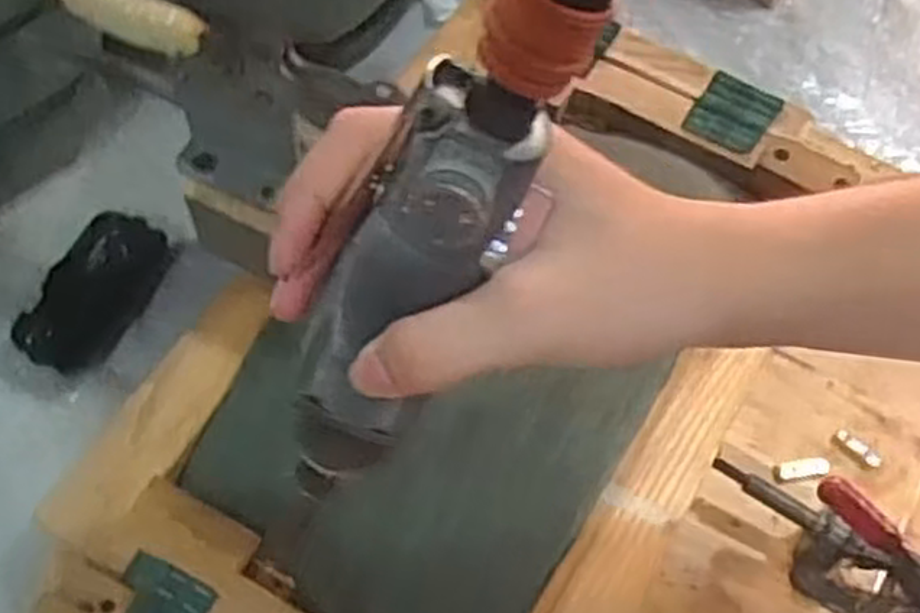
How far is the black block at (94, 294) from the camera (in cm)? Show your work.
Opposite edges: (152, 224), (36, 365)
Real size ≈ 11.3 cm
Apparent size = √((152 − 36)² + (365 − 224)²) = 183 px
Focal length ≈ 1020 px
Distance = focal length × real size / apparent size = 1020 × 11.3 / 183 = 63.0 cm
